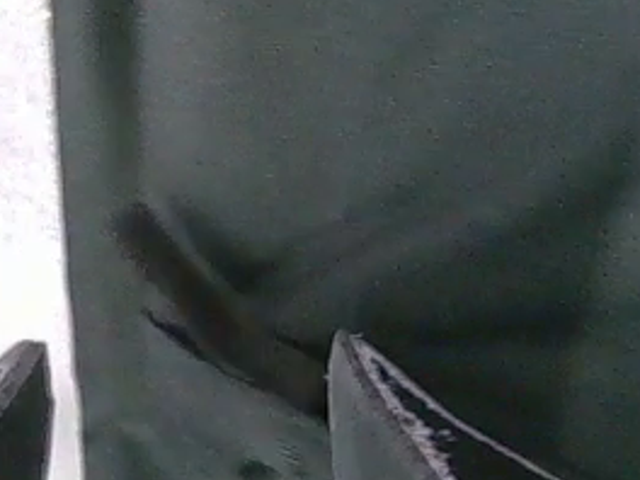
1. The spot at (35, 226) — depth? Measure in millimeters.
271 millimeters.
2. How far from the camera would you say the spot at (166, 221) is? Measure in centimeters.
16.4 centimeters.
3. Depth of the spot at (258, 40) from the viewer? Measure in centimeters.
14.8 centimeters.
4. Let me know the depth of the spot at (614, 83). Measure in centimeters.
13.0 centimeters.
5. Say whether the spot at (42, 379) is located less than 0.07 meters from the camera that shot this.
No.
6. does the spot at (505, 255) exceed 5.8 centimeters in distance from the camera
Yes.
